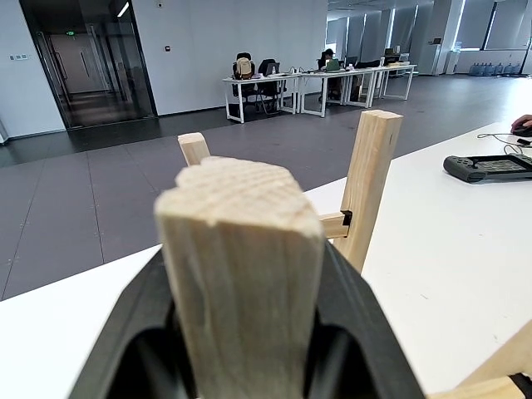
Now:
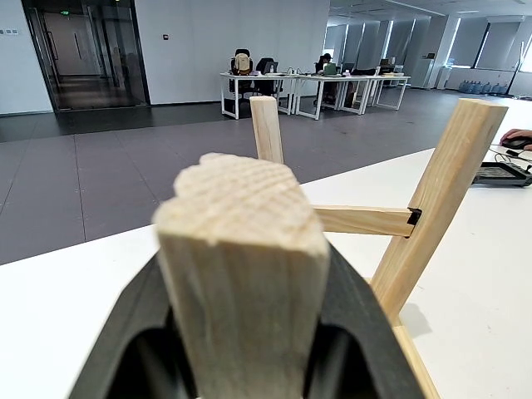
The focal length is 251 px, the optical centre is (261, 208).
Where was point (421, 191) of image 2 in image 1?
moved
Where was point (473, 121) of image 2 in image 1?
moved
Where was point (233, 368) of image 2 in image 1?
moved
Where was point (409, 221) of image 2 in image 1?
moved
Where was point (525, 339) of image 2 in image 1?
out of view
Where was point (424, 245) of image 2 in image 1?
moved
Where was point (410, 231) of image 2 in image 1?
moved
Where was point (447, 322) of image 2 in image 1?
[449, 334]
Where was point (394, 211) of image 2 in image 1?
moved
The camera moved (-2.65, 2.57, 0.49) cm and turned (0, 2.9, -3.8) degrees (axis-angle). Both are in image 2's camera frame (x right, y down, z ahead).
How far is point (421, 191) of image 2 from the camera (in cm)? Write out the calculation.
Same point in image 1: it moved, so can't triangulate
Depth by eye ≈ 20.5 cm
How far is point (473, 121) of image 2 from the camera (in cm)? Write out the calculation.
Same point in image 1: it moved, so can't triangulate
Depth by eye ≈ 16.6 cm
